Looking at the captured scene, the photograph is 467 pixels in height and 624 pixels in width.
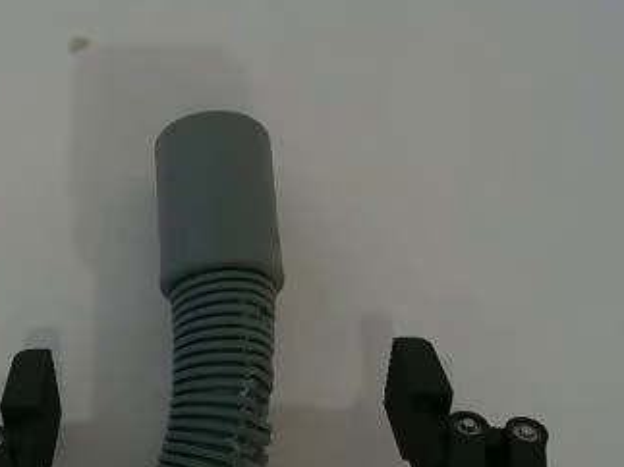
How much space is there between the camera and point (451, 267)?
19.1cm

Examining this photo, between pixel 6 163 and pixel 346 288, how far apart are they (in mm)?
91

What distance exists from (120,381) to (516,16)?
14.3cm

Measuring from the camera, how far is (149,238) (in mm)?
184

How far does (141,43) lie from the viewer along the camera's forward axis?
20.3cm

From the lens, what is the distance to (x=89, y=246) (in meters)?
0.18

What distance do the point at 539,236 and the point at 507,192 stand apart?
0.01 m

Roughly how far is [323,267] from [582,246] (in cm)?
6.3

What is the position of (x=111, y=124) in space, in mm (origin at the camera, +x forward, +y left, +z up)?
(193, 52, 28)

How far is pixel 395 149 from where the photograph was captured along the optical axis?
0.657 ft

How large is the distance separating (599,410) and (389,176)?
73mm

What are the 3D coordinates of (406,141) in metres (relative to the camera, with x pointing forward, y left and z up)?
(0.202, -0.023, 0.023)

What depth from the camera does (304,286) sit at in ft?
0.61

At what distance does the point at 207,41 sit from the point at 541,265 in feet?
0.34

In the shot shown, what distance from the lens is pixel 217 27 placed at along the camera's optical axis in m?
0.21

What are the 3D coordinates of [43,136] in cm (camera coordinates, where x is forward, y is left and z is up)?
(19.0, 6.9, 2.5)

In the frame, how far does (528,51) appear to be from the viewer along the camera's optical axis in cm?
21.6

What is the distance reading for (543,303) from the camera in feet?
0.62
